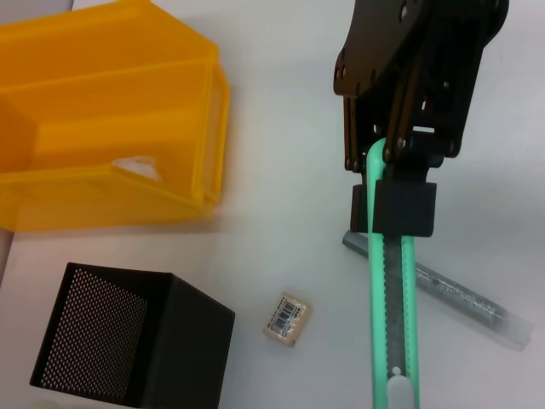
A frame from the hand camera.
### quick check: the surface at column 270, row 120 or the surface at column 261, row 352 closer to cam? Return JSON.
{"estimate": "surface at column 261, row 352"}

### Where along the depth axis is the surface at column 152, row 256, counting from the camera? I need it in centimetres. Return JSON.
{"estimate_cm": 42.4}

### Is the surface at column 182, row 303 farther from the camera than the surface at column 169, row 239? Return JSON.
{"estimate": false}

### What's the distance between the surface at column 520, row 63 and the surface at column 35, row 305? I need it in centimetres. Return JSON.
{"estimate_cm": 43.3}

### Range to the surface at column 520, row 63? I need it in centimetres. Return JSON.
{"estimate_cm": 39.7}

